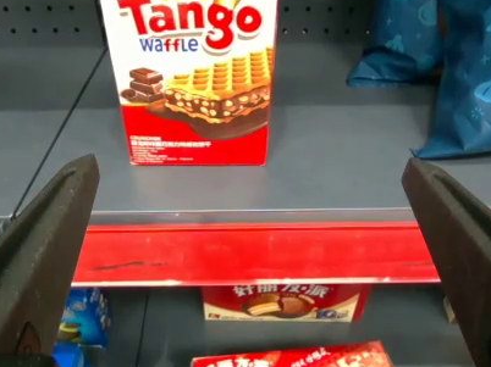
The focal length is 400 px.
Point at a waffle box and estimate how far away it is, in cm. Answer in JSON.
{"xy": [187, 10], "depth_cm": 23.8}
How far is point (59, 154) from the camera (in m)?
0.31
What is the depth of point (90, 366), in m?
0.61
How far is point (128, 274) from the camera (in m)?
0.27
